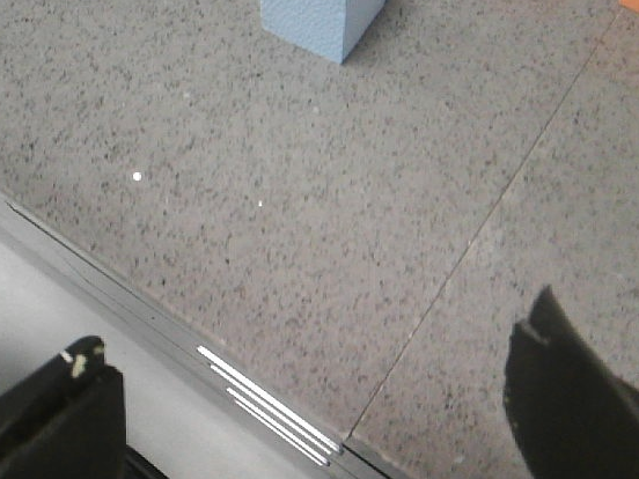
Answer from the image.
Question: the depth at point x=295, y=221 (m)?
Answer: Looks like 0.32 meters.

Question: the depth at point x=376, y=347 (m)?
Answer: Looks like 0.29 meters.

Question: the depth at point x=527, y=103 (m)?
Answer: Looks like 0.36 meters.

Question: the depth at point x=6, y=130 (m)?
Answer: Looks like 0.33 meters.

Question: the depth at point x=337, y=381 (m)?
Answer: Looks like 0.28 meters.

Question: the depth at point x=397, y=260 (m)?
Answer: Looks like 0.31 meters.

